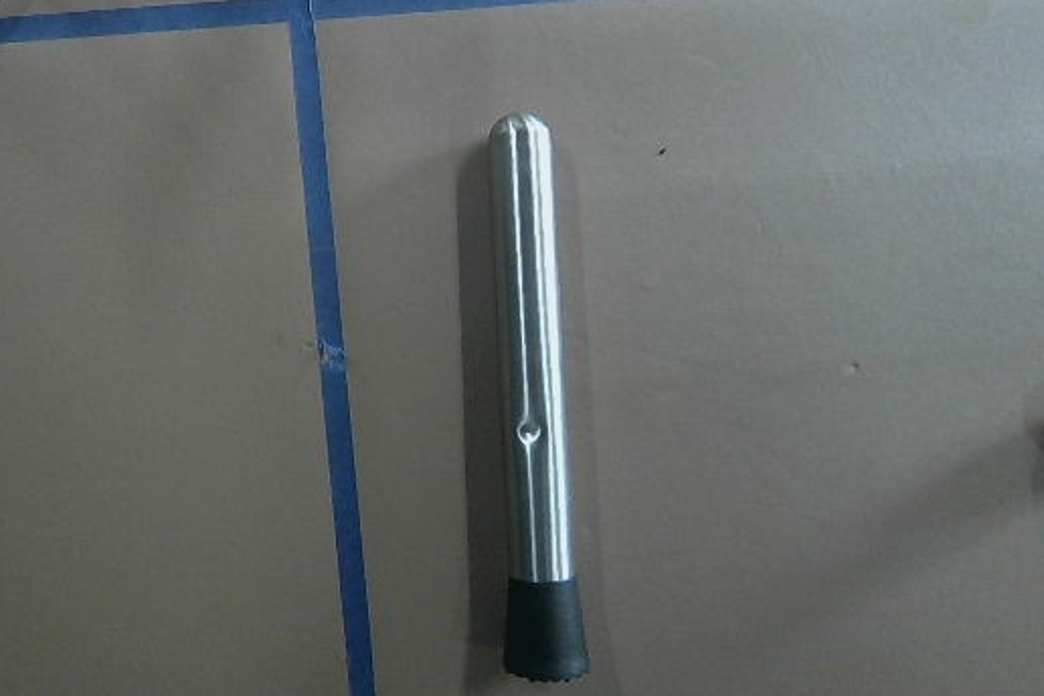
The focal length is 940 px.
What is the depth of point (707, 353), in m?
0.370
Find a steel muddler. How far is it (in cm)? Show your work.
Pixel: (537, 411)
Endpoints: (530, 116), (547, 680)
Span in pixels = √((547 − 530)² + (680 − 116)²) = 564 px
Actual span ≈ 20.6 cm
Distance = focal length × actual span / span in pixels = 940 × 20.6 / 564 = 34.3 cm
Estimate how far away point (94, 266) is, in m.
0.355
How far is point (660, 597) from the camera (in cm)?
36.8
